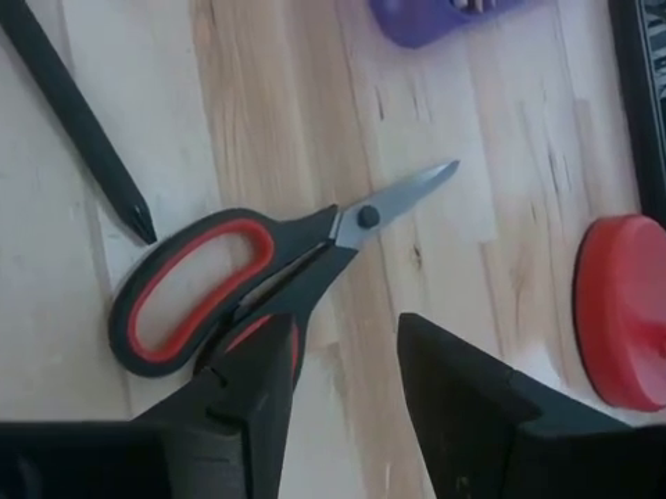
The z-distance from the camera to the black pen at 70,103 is 13.6 centimeters.
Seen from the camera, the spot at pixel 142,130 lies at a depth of 15.2 centimeters.
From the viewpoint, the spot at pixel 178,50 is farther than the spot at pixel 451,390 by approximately 8.6 centimeters.
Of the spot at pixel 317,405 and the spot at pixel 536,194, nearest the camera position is the spot at pixel 317,405.
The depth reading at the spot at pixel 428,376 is 8.7 centimeters.
